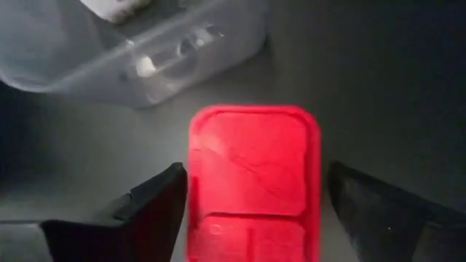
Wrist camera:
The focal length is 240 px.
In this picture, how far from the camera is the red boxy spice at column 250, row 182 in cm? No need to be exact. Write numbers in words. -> Nine centimetres.
